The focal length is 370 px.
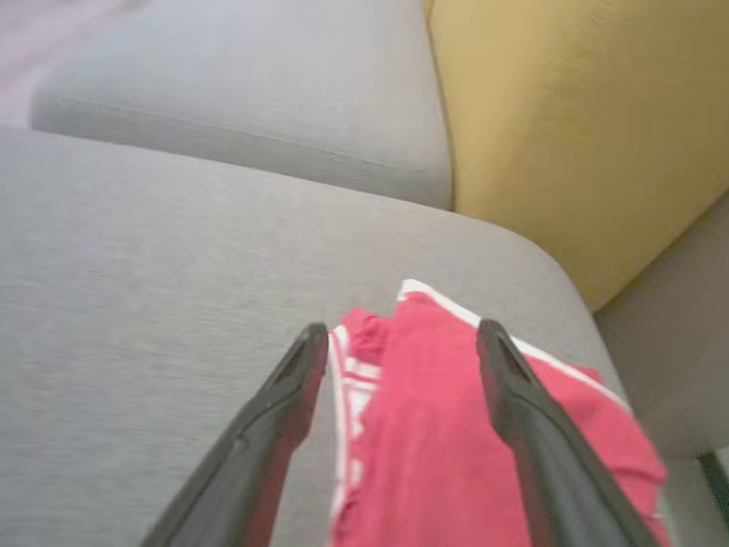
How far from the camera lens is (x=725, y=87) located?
0.344 meters

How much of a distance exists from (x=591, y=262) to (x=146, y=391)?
1.823 feet

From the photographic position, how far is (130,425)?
0.620 ft

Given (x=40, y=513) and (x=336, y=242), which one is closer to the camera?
(x=40, y=513)

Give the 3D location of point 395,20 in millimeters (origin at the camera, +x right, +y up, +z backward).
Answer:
(68, 548, -847)

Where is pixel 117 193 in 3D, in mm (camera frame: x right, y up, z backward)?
(-184, 59, -298)

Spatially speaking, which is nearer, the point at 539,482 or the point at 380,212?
the point at 539,482

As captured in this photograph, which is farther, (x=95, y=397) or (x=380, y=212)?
(x=380, y=212)

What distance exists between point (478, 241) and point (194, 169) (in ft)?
0.914

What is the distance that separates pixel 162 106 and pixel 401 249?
13.35 inches

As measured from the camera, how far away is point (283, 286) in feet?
0.893

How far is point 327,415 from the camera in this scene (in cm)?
21.4

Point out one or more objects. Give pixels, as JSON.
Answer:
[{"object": "garment", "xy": [427, 425]}]

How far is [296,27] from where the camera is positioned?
63.9 cm

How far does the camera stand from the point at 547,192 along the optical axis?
0.449 m

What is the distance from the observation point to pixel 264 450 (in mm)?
67

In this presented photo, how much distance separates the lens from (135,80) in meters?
0.470

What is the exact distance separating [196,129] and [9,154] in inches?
7.76
